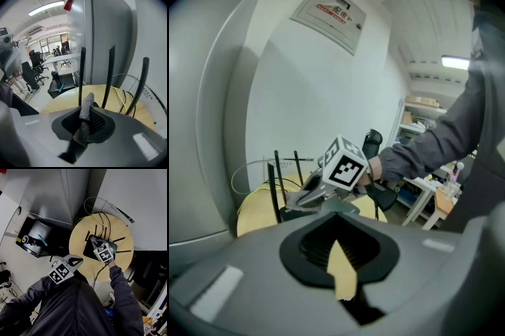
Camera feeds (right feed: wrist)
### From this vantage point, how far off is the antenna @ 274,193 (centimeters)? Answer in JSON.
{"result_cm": 18.7}

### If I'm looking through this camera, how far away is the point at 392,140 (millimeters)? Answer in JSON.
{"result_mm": 1546}

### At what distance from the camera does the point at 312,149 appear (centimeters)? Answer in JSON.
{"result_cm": 61.6}

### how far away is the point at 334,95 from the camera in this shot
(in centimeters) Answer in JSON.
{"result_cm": 54.0}

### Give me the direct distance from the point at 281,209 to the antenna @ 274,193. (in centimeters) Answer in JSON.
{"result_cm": 11.4}

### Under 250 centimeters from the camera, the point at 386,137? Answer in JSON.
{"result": true}

